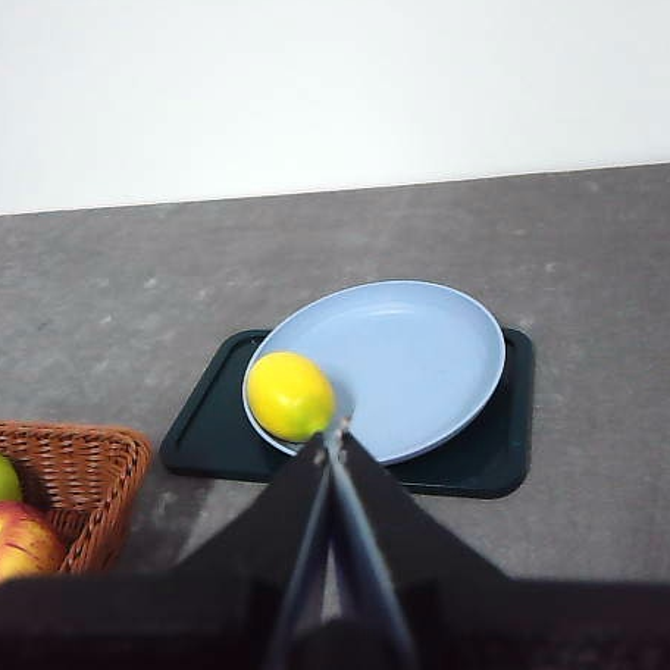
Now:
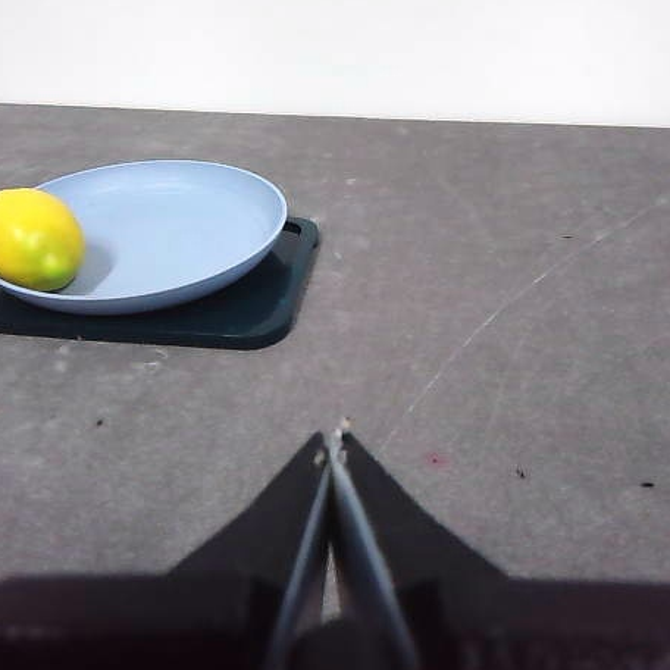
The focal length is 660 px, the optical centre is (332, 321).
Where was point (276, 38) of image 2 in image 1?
[454, 112]
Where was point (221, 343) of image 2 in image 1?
[467, 493]
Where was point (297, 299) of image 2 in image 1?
[527, 435]
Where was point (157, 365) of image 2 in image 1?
hidden
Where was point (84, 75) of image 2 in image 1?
[279, 168]
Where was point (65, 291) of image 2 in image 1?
hidden
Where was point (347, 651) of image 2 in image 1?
on the gripper
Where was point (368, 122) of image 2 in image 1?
[554, 179]
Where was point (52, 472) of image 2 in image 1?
hidden
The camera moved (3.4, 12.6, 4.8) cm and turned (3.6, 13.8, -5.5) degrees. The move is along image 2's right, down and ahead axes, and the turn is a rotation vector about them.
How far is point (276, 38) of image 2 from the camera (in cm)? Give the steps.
Match in image 1: (454, 112)
Lens distortion: small
With the camera's turn undone = (454, 112) rotated by (-3.6, -13.8, 5.5) degrees = (310, 165)
Disparity in y = 165 - 38 = 127 px
Pixels from centre = 165 - 321 = -156 px
Depth = (focal length * move down - pixels from centre * move ahead) / disparity = (660 * 12.6 - (-156) * 4.8) / 127 = (8316 - (-748.8)) / 127 = 9064.8 / 127 = 71.4 cm
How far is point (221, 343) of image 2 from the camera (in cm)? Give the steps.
Match in image 1: (467, 493)
Lens distortion: small
With the camera's turn undone = (467, 493) rotated by (-3.6, -13.8, 5.5) degrees = (288, 540)
Disparity in y = 540 - 343 = 197 px
Pixels from centre = 540 - 321 = 219 px
Depth = (focal length * move down - pixels from centre * move ahead) / disparity = (660 * 12.6 - 219 * 4.8) / 197 = (8316 - 1051.2) / 197 = 7264.8 / 197 = 36.9 cm
